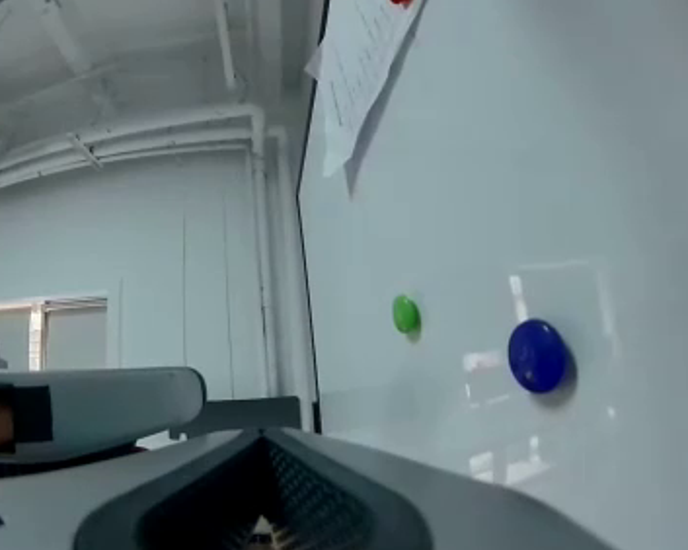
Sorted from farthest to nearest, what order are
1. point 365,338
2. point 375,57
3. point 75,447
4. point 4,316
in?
1. point 4,316
2. point 365,338
3. point 375,57
4. point 75,447

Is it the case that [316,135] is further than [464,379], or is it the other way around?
[316,135]

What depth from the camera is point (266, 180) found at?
1.960 m

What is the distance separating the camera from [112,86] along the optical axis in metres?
1.702

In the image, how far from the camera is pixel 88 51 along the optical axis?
4.515 ft

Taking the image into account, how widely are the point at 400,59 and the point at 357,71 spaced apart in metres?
0.093

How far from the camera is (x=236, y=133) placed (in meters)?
1.787

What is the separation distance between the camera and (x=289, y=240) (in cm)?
183.5

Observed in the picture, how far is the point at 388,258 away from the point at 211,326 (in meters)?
1.624

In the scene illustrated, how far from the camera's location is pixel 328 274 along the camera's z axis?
1.682 ft

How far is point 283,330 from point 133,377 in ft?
5.510

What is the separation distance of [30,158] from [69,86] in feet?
2.423

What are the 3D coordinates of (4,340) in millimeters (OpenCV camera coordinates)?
(-2567, 488, 1281)

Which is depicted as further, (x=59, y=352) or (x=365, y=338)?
(x=59, y=352)

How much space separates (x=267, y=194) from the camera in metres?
1.931

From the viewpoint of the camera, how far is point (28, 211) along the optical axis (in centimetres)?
148.1

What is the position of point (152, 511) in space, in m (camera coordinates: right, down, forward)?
(-0.038, 0.052, 0.043)

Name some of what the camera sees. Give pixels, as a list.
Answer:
- blue magnet [540, 357]
